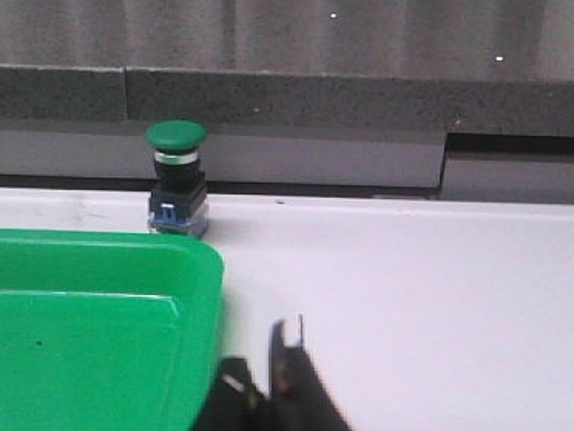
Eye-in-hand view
Input: Estimate how far from the lens the green button seen at 176,176 is. I need it in cm. Round it.
Output: 47 centimetres
Input: Of the surface at 167,234 and the surface at 452,394, which sits deeper in the scene?
Output: the surface at 167,234
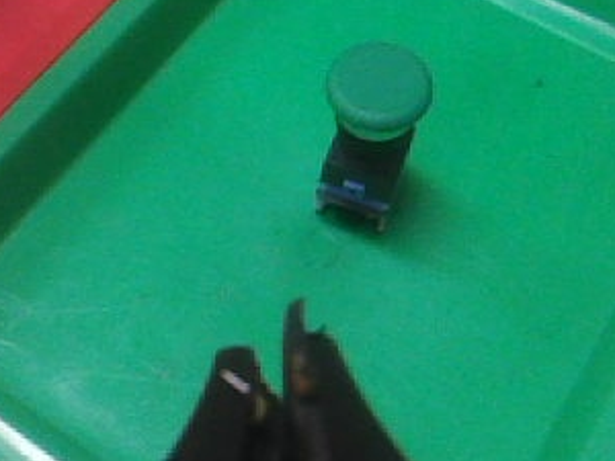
Input: Estimate how far from the lens the surface at 560,54 is. I need it in cm. Round it.
Output: 46 centimetres
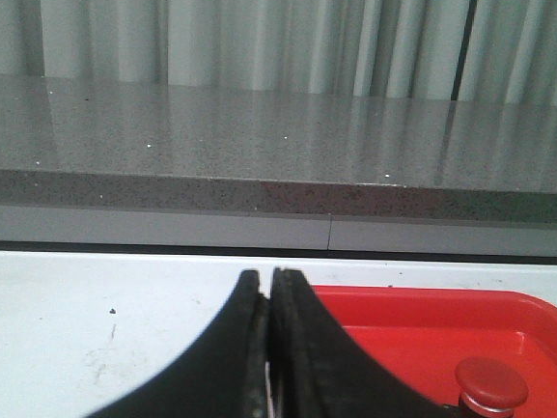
Input: Estimate how far from the lens the red tray seen at 399,333 is. I need it in cm. Round it.
Output: 43 centimetres
